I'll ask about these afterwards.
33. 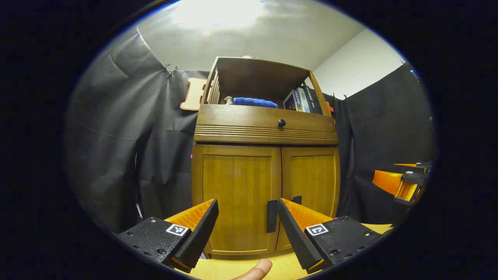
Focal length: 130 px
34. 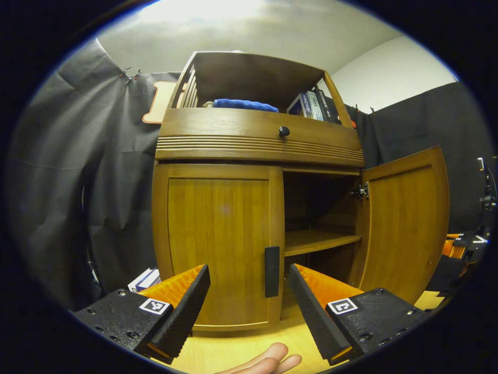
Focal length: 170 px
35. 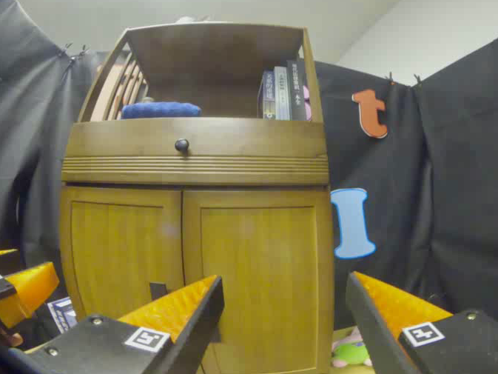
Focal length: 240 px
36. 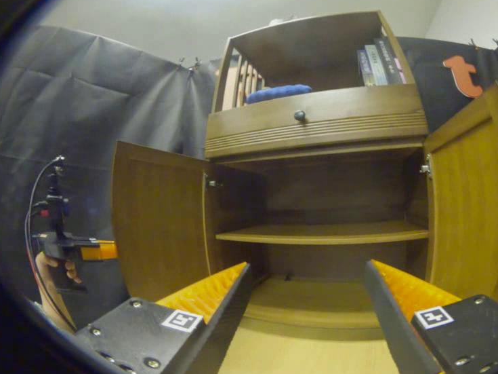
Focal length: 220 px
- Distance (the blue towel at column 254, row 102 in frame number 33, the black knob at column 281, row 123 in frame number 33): 0.142 m
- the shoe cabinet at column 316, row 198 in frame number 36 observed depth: 0.837 m
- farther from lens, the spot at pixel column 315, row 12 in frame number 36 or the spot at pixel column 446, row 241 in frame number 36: The spot at pixel column 315, row 12 in frame number 36
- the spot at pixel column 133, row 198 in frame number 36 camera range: 0.408 m
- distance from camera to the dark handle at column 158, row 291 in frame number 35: 0.349 m
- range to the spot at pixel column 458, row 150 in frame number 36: 0.203 m
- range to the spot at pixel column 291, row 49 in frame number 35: 0.702 m
